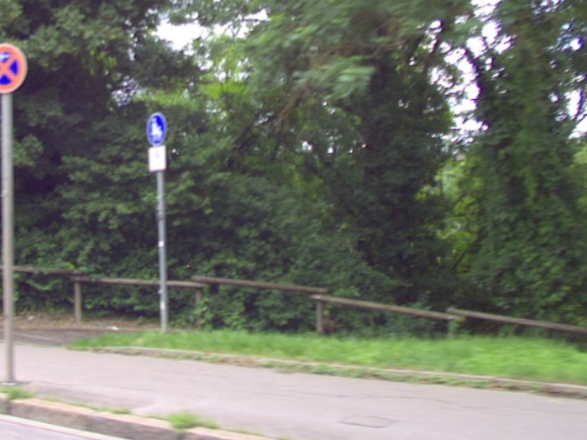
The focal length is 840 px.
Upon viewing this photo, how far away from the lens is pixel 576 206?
14.9 metres

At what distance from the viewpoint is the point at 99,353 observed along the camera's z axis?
9688mm

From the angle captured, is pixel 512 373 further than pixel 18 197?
No

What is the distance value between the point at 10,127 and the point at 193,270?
423cm

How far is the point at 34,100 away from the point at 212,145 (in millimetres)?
3483

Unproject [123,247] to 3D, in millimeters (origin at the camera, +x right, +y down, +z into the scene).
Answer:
(-2926, 467, 14287)

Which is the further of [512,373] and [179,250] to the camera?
[179,250]

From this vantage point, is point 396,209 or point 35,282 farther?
point 396,209

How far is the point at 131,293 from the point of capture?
14.0 m

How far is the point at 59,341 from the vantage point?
11797 millimetres

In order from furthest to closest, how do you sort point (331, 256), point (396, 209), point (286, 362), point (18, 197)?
point (396, 209), point (331, 256), point (18, 197), point (286, 362)

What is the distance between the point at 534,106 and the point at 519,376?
5813 mm

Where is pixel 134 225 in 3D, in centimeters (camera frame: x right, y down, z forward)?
(-265, 9, 1383)

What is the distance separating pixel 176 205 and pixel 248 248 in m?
1.65

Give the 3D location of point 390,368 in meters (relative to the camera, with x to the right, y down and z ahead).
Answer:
(0.83, 1.28, 7.77)

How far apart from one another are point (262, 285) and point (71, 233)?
3356mm

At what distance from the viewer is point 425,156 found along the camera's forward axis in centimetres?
1905

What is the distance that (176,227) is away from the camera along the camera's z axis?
13.6 meters

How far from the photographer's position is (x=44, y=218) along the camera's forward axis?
13.8m

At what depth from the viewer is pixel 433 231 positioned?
21058mm

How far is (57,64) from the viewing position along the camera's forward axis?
1248 cm

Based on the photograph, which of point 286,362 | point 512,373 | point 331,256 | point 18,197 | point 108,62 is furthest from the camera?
point 331,256

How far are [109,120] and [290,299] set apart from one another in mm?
4281
